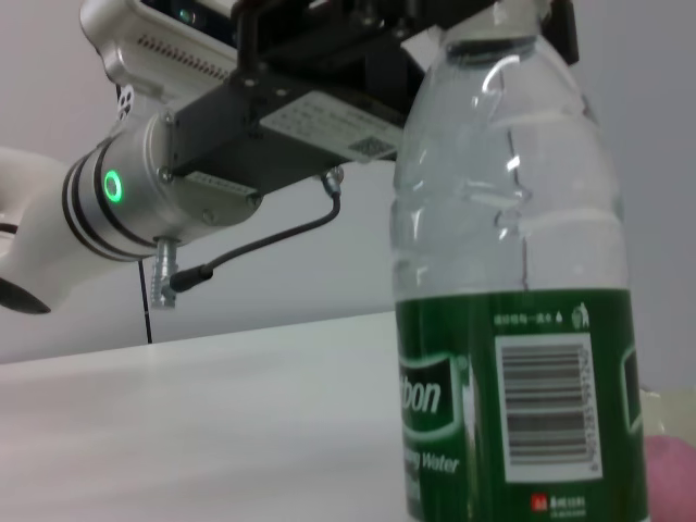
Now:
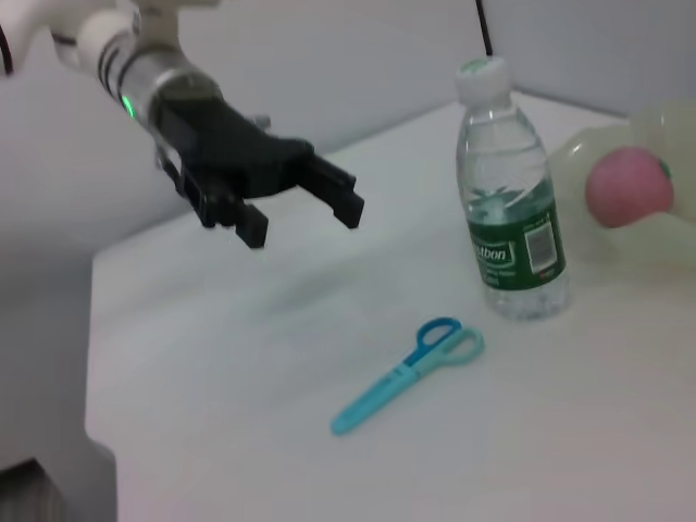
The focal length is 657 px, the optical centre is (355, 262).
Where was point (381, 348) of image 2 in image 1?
out of view
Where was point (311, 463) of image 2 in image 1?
out of view
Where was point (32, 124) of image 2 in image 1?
out of view
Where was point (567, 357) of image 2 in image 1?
out of view
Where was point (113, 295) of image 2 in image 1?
out of view
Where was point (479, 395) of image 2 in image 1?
out of view
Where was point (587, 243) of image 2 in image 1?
out of view
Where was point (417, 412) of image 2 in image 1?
out of view
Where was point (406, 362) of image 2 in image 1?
out of view
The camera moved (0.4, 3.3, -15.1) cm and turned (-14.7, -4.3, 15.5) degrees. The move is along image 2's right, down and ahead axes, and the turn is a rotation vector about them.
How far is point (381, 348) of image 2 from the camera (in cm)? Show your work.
Match in image 1: out of view, so can't triangulate
Depth by eye ≈ 48.7 cm
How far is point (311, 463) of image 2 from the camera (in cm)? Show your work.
Match in image 1: out of view, so can't triangulate
Depth by eye ≈ 40.7 cm
